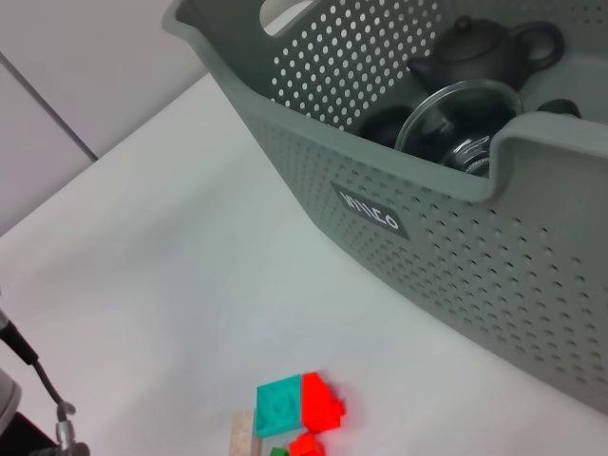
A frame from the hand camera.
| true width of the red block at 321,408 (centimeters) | 2.4 |
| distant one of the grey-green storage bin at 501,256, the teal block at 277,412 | teal block |
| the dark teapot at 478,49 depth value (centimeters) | 43.2 |
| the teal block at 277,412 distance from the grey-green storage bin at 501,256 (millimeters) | 185 |
